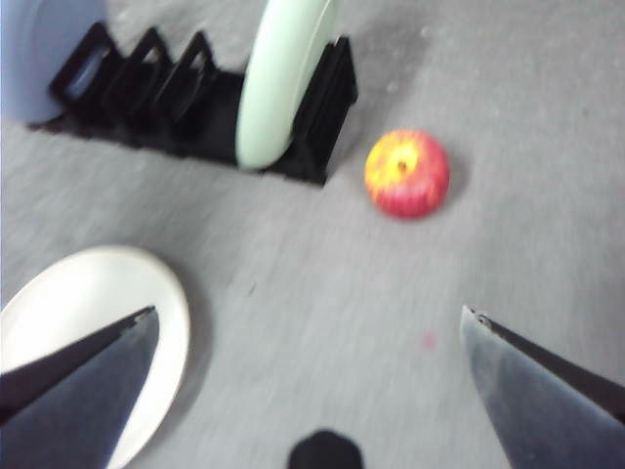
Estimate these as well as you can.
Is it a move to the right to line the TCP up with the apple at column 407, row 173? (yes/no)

yes

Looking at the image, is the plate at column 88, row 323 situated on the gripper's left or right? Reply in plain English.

Compared with the jaws, the plate at column 88, row 323 is off to the left.

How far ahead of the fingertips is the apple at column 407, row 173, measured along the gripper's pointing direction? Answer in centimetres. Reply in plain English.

The apple at column 407, row 173 lies ahead of the gripper tips, along the gripper axis, by 23 cm.

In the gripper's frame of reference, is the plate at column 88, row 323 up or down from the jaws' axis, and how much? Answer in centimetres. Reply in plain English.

In gripper coordinates, the vertical correction needed to align with the plate at column 88, row 323 is 16 cm down.

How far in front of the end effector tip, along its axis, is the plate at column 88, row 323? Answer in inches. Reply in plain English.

Along where the gripper points, the separation between its tips and the plate at column 88, row 323 is 10 in.

